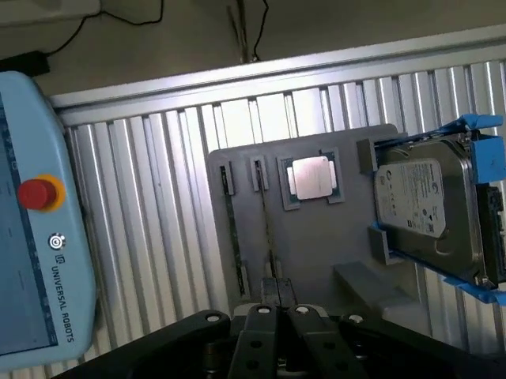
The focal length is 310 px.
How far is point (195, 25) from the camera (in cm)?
118.7
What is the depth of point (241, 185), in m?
0.339
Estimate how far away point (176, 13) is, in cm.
118.8
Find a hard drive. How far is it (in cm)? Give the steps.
Pixel: (438, 215)
Edge pixels: (434, 135), (443, 273)
Apparent span = sqrt((443 - 434)^2 + (273 - 135)^2) = 138 px
True span ≈ 10.3 cm
Depth = focal length * true span / apparent span = 310 * 10.3 / 138 = 23.1 cm
